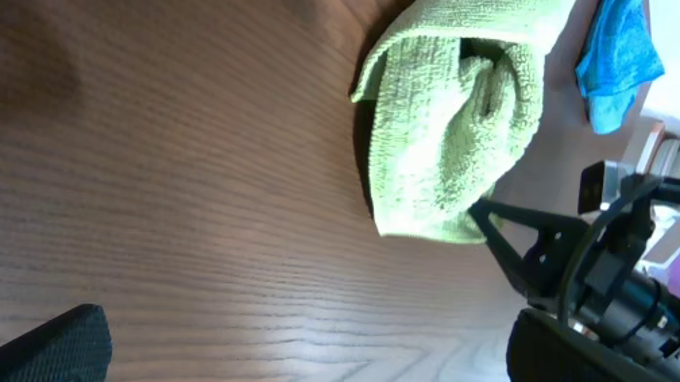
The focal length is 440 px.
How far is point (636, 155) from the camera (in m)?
1.19
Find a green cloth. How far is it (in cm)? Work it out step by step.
Location: (452, 72)
Edges: (375, 46), (541, 100)
Size in pixels = √((541 - 375)² + (100 - 46)²) = 175 px
Real size ≈ 9.5 cm
Depth = focal length × real size / size in pixels = 440 × 9.5 / 175 = 23.9 cm
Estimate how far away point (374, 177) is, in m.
0.24
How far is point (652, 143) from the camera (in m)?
1.18
